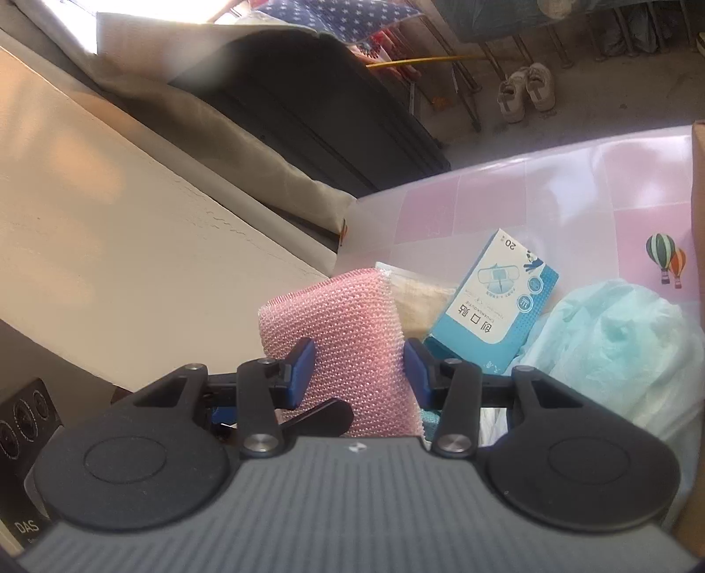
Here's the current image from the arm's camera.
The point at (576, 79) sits 33.3 inches from the camera.
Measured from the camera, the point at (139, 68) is 12.6 inches away.
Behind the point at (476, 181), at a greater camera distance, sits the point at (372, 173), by 11.3 inches.
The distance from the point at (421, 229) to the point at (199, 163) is 13.0 inches.
